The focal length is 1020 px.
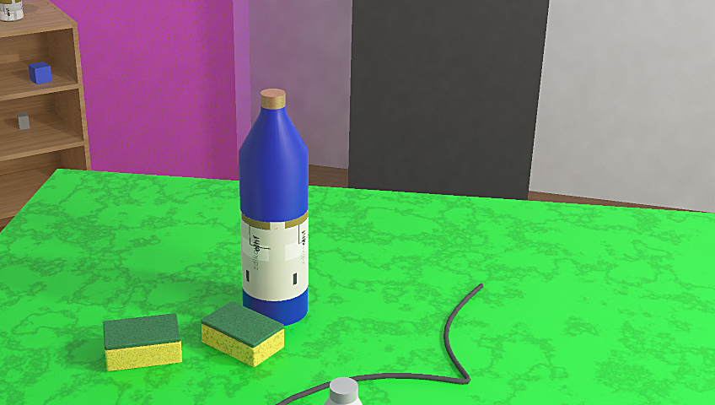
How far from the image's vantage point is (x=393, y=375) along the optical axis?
1.253 m

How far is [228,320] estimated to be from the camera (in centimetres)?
130.0

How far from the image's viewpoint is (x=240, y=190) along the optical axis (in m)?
1.295

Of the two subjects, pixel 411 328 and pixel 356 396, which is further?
pixel 411 328

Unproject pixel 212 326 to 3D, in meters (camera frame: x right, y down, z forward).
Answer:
(-0.182, 0.156, 1.289)

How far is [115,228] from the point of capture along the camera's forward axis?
1.589 meters

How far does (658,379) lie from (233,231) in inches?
26.42

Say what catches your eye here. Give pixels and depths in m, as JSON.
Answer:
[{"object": "bottle", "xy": [274, 213], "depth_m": 1.278}, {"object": "sponge", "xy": [142, 342], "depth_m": 1.247}]

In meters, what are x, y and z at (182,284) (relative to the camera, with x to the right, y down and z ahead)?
(-0.246, 0.116, 1.442)

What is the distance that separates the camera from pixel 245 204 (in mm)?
1290

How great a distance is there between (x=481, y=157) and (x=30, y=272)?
5.294 feet

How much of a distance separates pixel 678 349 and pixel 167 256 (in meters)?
0.730

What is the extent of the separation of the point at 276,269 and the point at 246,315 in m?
0.070

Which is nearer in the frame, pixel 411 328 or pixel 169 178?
pixel 411 328

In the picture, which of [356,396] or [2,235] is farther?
[2,235]

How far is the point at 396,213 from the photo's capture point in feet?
5.438

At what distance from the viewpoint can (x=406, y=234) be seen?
159.3cm

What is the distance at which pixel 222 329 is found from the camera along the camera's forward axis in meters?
1.280
